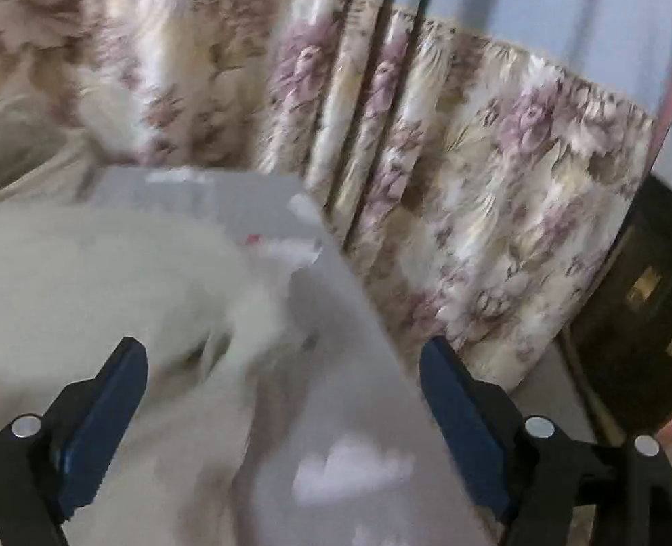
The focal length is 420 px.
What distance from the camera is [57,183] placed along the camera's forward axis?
0.352 metres

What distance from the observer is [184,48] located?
0.412 m

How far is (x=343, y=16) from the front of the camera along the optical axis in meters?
0.433

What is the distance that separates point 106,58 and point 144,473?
0.485 metres

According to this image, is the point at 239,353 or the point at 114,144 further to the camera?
the point at 114,144

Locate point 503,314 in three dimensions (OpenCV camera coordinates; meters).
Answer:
(0.322, 0.083, 0.756)

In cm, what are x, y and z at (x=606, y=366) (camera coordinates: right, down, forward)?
(56.0, 20.2, 71.6)

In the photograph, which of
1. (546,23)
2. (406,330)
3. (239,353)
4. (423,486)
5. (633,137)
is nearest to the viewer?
(239,353)

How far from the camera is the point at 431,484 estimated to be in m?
0.246

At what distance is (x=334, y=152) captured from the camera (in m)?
0.565

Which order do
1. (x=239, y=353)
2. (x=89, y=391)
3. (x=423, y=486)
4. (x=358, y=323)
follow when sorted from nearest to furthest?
(x=89, y=391) → (x=239, y=353) → (x=423, y=486) → (x=358, y=323)

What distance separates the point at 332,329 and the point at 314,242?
115 millimetres

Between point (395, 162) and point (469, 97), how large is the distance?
0.178 metres

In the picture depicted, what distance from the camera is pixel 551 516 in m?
0.056

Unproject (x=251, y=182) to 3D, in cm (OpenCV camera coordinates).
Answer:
(-9.8, -10.6, 47.5)

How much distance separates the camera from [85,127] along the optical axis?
0.491 m

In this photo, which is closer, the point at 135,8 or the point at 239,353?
the point at 239,353

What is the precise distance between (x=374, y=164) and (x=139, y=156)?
343mm

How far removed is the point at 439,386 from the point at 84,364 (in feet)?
0.558

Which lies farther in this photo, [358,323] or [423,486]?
[358,323]

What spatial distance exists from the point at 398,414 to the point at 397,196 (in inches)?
16.78

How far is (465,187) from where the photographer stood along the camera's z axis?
651 millimetres

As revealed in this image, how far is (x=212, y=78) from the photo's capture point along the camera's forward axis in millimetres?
514
